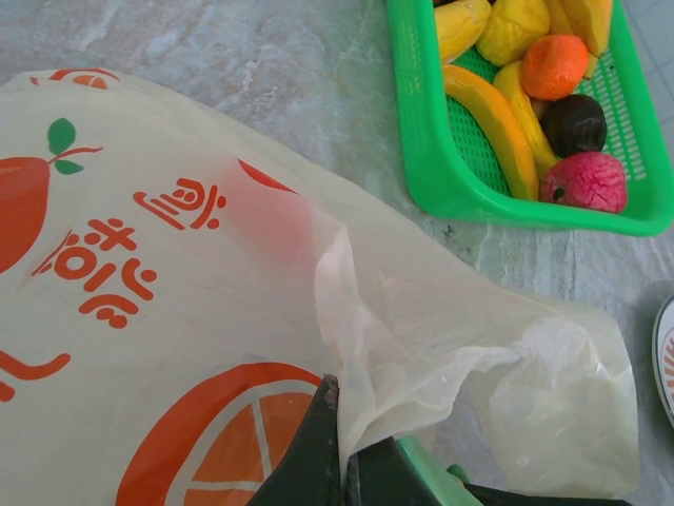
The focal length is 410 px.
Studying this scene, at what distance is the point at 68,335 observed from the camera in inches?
9.28

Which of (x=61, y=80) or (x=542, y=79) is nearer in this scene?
(x=61, y=80)

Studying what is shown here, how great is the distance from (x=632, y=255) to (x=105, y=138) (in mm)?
548

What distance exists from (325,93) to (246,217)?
156 millimetres

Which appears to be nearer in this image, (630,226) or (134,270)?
(134,270)

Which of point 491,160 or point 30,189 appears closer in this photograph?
point 30,189

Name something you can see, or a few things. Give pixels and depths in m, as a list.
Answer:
- green plastic basket (463, 178): 0.278 m
- thin translucent pale-yellow plastic bag (158, 264): 0.266 m
- tabletop (317, 63): 0.380 m

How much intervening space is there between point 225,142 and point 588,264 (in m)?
0.39

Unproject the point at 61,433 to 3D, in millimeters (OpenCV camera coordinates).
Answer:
(-148, 96, 220)

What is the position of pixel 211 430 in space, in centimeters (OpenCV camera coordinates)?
(-7.1, 10.0, 23.3)

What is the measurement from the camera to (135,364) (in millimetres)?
241

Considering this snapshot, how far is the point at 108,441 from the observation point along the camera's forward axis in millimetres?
226

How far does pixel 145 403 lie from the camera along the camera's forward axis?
0.769ft

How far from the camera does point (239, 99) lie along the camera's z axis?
33.6cm

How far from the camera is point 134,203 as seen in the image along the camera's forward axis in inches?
10.77

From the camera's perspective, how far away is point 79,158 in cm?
26.7

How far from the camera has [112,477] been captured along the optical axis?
0.718ft

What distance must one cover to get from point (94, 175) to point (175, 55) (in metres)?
0.12
